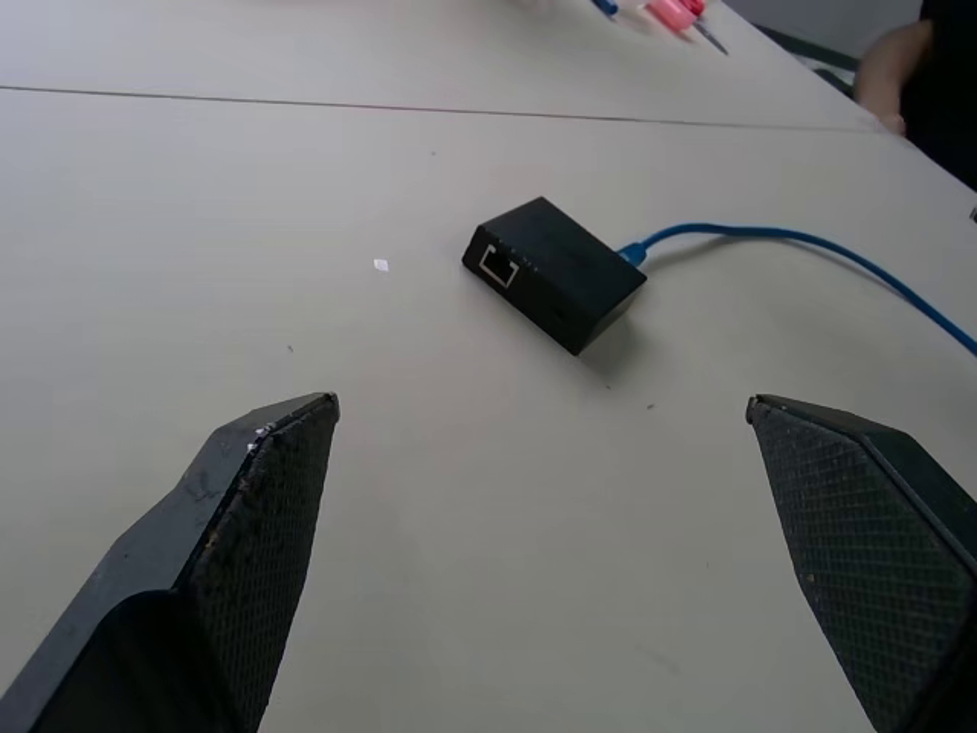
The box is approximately 5.7 cm in width.
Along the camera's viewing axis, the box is 21.6 cm out.
